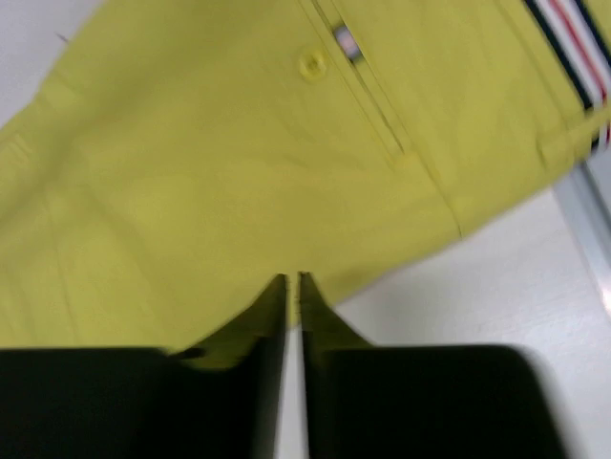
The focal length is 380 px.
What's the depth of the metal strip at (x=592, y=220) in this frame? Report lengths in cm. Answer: Approximately 20.4 cm.
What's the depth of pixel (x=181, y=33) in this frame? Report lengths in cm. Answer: Approximately 23.8 cm.
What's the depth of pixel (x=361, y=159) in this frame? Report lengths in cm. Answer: Approximately 21.8 cm.
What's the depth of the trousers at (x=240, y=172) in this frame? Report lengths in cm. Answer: Approximately 24.6 cm.
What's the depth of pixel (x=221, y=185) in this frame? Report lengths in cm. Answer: Approximately 25.2 cm.
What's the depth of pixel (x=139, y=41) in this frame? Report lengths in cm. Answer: Approximately 24.9 cm.
